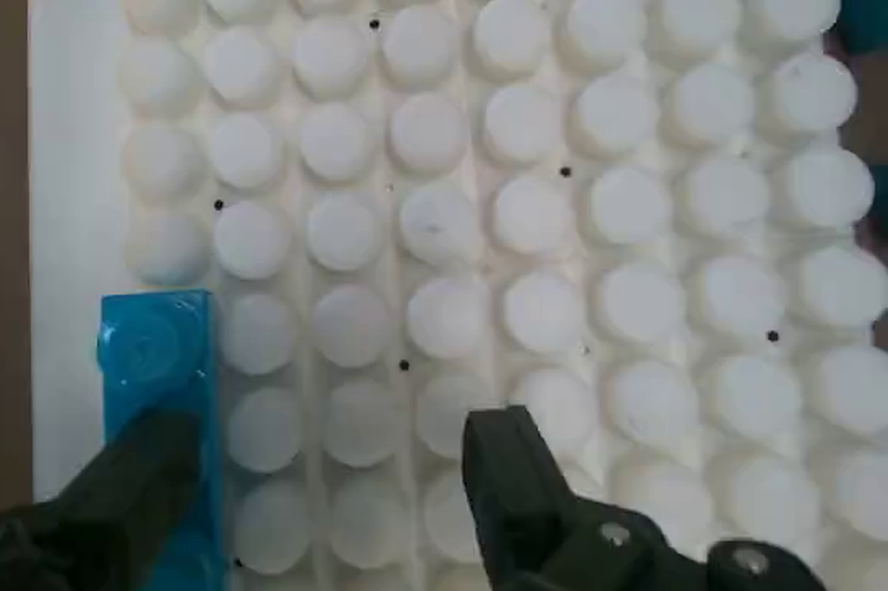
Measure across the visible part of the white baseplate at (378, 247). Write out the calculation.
Real span ~ 29.0 cm
Edge pixels: (33, 251), (853, 242)
Span in the image = sqrt((853 - 33)**2 + (251 - 242)**2) = 820 px
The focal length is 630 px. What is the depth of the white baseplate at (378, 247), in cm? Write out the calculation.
Distance from the camera = focal length * real span / span in the image = 630 * 29.0 / 820 = 22.3 cm
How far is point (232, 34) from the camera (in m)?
0.219
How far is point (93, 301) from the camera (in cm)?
23.5
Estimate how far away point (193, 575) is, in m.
0.171
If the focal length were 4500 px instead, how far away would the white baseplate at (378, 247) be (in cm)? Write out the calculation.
Distance from the camera = focal length * real span / span in the image = 4500 * 29.0 / 820 = 159.1 cm
